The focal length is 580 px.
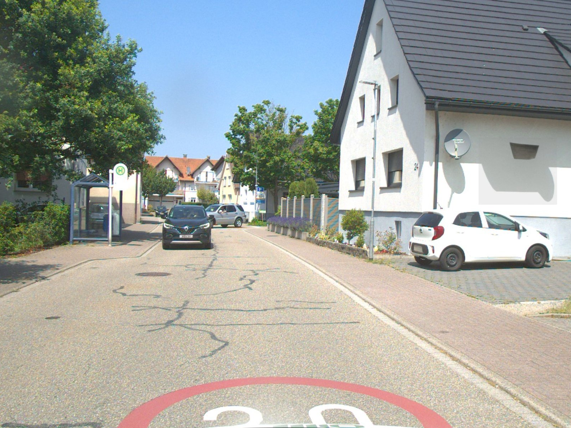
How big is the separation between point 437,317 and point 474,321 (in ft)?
1.73

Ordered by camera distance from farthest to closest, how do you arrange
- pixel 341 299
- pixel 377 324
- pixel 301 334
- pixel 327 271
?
pixel 327 271, pixel 341 299, pixel 377 324, pixel 301 334

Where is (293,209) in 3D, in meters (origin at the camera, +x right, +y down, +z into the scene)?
(0.50, -0.24, 33.50)

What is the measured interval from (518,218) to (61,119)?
16.5m

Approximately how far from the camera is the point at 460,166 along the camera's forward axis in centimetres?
1733

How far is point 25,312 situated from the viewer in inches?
332

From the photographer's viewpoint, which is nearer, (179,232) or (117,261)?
(117,261)

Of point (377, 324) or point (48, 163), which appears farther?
point (48, 163)

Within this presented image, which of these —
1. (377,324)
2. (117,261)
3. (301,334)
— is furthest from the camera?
(117,261)

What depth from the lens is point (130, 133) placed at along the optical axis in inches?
955

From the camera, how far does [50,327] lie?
287 inches

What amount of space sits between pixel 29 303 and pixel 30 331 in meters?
2.35

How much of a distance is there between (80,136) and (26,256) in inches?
318

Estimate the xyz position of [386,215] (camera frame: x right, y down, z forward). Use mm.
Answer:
(3547, 64, 20194)

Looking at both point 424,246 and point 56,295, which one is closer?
point 56,295

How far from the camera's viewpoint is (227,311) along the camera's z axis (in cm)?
858

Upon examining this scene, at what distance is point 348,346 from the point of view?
6.52 m

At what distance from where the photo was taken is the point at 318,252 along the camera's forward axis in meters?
19.3

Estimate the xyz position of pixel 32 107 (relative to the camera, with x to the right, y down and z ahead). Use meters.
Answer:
(-9.48, -3.79, 21.61)

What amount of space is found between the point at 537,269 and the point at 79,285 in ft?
34.2

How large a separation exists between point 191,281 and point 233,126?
4243 cm

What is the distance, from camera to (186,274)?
12.9 m

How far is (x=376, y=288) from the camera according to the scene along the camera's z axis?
1105 cm
